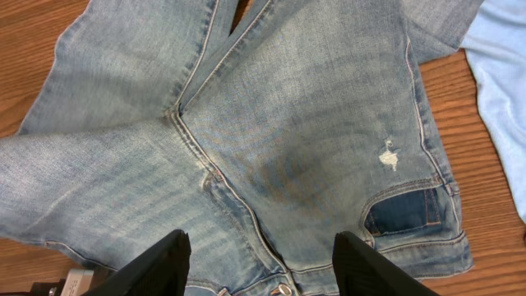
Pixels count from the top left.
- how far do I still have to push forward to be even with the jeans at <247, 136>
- 0.189 meters.
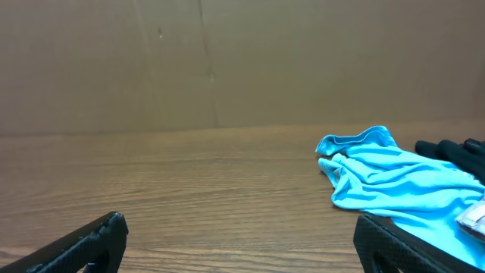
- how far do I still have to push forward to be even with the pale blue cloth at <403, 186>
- 0.216 meters.
